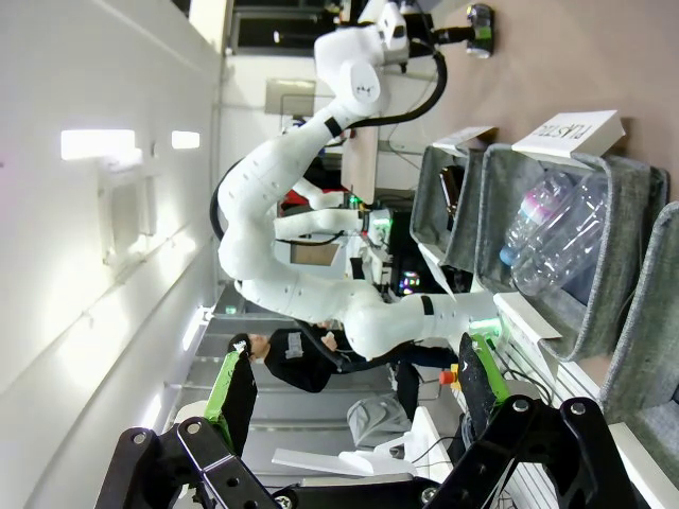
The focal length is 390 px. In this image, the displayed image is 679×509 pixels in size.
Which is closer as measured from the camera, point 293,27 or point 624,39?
point 624,39

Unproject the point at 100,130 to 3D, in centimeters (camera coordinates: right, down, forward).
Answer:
(-173.1, -92.5, 224.0)

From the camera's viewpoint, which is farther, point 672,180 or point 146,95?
point 146,95

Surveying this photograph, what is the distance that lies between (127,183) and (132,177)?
0.092 metres

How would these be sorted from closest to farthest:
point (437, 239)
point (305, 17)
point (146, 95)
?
1. point (437, 239)
2. point (146, 95)
3. point (305, 17)

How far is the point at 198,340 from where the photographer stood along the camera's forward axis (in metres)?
4.359

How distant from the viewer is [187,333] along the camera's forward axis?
13.121 ft

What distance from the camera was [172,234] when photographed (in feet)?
12.135

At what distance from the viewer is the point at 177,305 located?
3789mm

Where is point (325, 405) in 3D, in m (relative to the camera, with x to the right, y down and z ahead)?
(-0.201, 1.497, 3.810)

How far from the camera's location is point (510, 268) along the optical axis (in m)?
0.508

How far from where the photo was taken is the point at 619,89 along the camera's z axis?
34.0cm

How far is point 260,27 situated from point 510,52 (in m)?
5.346

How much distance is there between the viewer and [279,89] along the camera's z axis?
5052 millimetres

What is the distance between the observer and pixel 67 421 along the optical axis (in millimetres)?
1661

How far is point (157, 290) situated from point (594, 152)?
140.47 inches

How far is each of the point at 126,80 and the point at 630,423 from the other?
3.473m

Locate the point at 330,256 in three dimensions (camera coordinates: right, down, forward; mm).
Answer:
(-95, -36, 2604)

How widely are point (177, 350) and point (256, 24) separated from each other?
4.469 m

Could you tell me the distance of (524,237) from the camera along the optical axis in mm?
481

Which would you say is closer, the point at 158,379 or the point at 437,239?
the point at 437,239

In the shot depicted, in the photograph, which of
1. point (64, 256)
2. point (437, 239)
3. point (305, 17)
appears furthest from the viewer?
point (305, 17)

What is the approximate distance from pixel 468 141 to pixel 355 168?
1.454m
